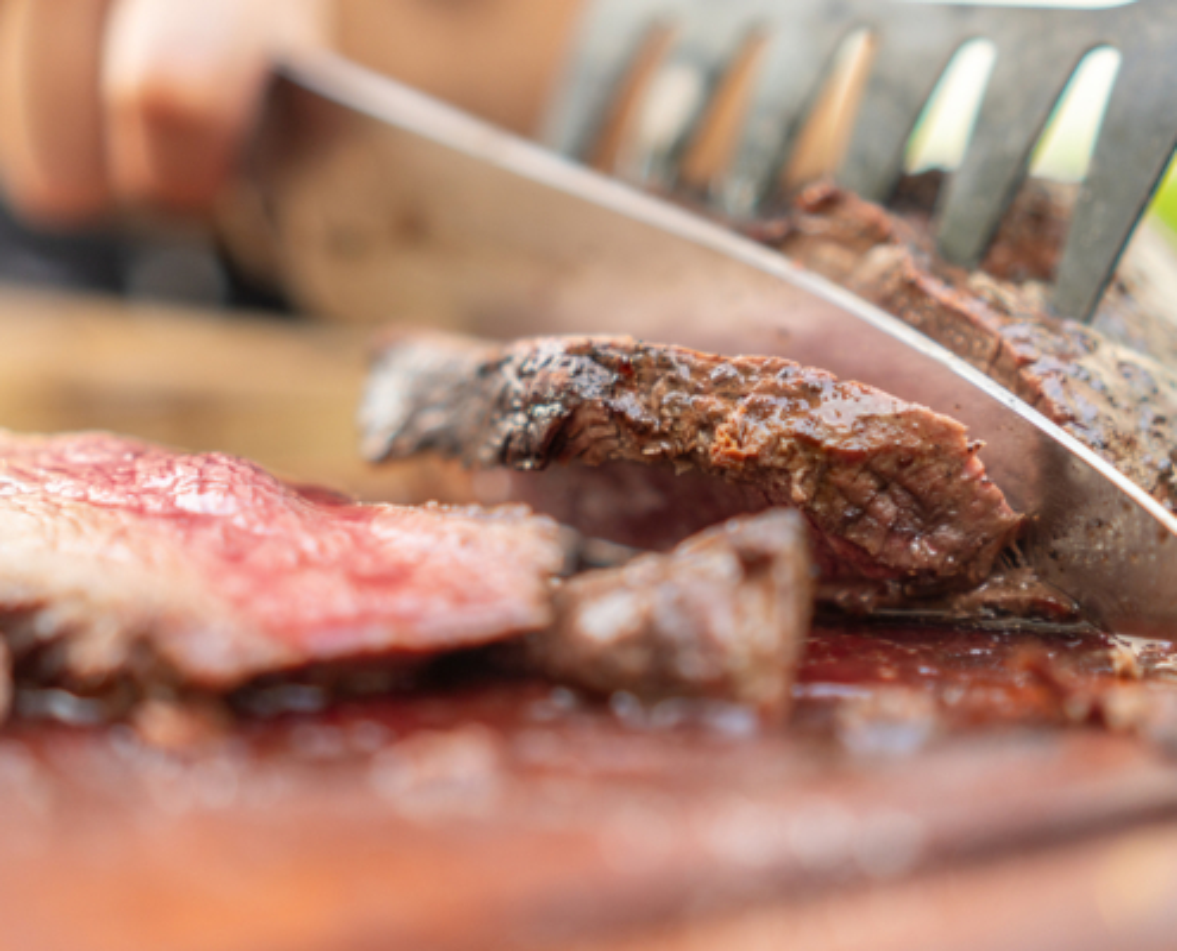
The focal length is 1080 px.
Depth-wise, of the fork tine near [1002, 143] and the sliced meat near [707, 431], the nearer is the sliced meat.
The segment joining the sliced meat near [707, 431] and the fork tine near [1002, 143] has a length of 8.5 centimeters.
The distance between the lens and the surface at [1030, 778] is 11.0 centimeters.
